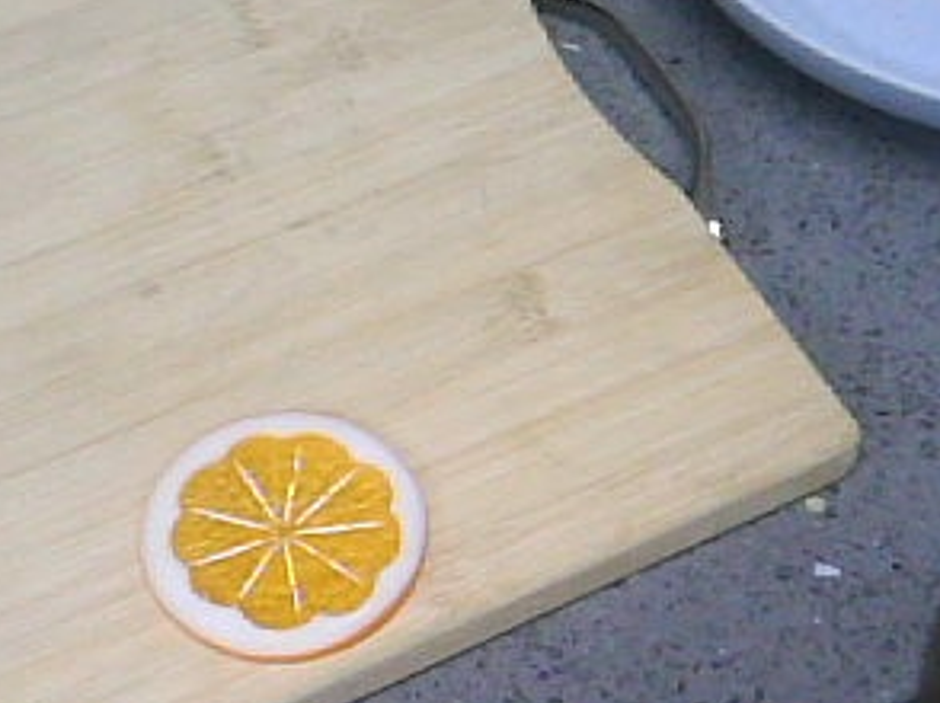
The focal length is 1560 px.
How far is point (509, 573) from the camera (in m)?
0.319
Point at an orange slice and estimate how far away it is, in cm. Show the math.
Position in the image: (289, 519)
Opposite edges: (142, 536), (423, 536)
Size in the image = 423 − 142 = 281 px
Real size ≈ 5.8 cm
Distance from the camera = focal length × real size ÷ size in the image = 1560 × 5.8 ÷ 281 = 32.2 cm
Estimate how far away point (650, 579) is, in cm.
33.2
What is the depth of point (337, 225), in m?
0.370
